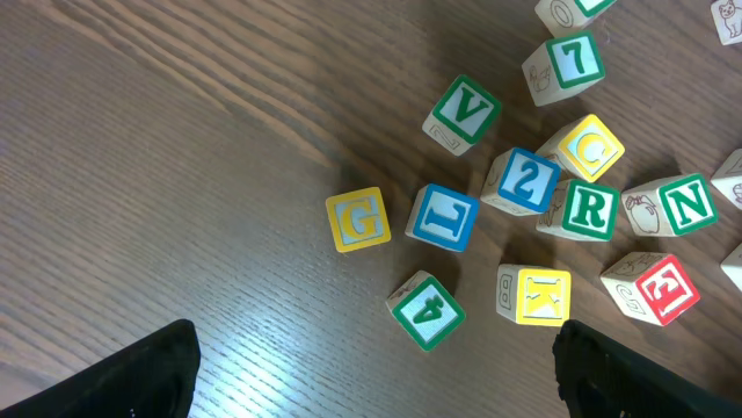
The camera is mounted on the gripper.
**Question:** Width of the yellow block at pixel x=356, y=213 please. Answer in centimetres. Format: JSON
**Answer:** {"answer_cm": 3.0}

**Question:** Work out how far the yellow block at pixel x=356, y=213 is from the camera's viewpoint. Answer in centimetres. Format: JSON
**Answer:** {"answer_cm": 20.1}

